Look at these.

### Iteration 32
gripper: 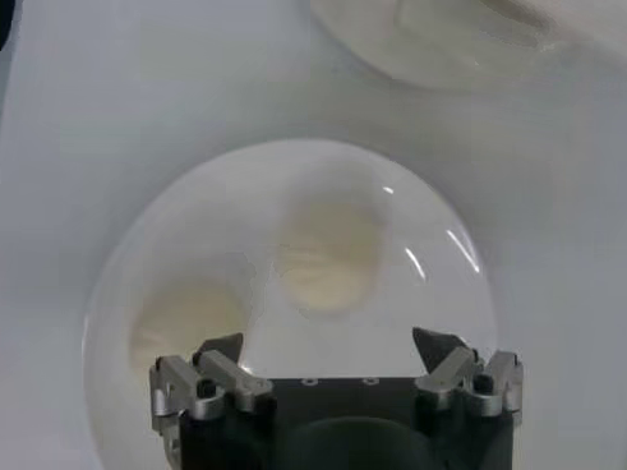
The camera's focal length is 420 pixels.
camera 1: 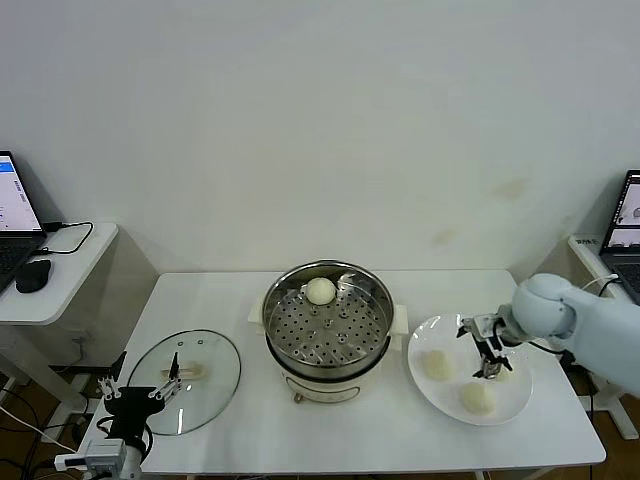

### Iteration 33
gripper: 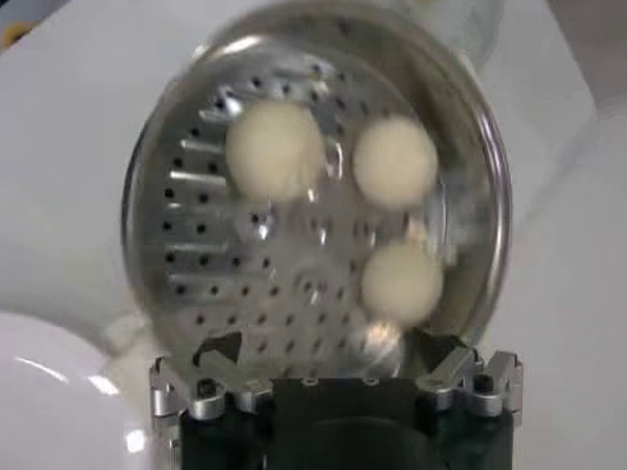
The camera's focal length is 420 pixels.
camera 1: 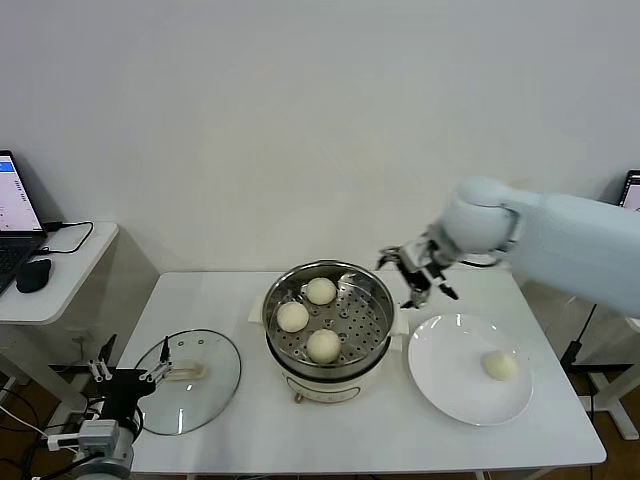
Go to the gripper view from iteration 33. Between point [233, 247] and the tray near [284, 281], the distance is 5.1 centimeters.
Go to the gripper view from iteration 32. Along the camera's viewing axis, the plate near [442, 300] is 34.5 centimeters out.
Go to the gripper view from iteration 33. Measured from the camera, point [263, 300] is 33.8 centimeters away.
